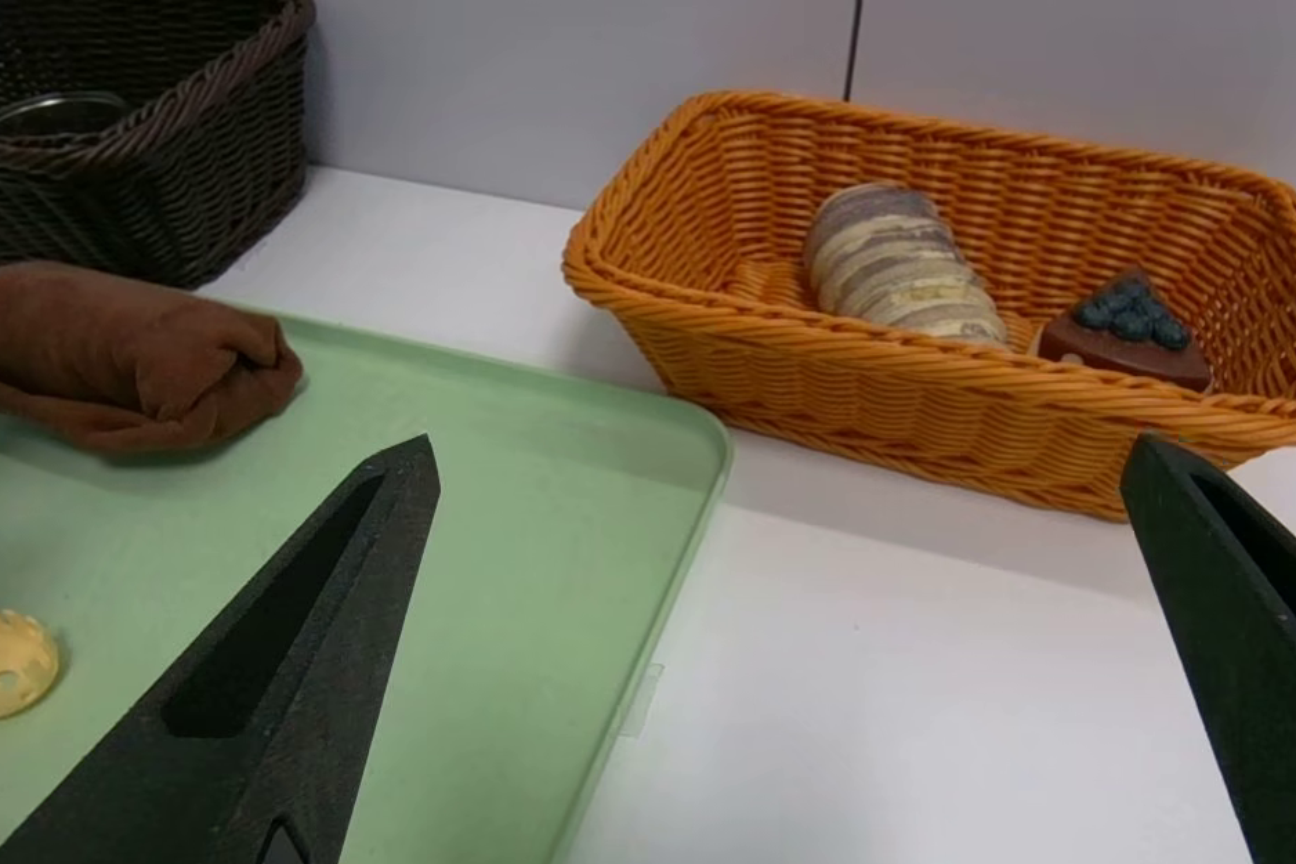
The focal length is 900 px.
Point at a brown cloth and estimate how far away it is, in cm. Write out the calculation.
Position in the image: (143, 368)
Edge pixels: (95, 451), (134, 281)
Apparent size = √((134 - 95)² + (451 - 281)²) = 174 px
Actual size ≈ 7.5 cm
Distance = focal length · actual size / apparent size = 900 · 7.5 / 174 = 38.8 cm
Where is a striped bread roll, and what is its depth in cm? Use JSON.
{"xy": [891, 278], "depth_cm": 40.0}
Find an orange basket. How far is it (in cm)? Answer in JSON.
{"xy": [977, 416], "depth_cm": 34.5}
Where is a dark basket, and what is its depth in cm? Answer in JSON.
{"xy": [143, 198], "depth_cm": 42.7}
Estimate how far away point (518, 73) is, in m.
0.507
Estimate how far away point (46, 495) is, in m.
0.376
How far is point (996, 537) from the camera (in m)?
0.375
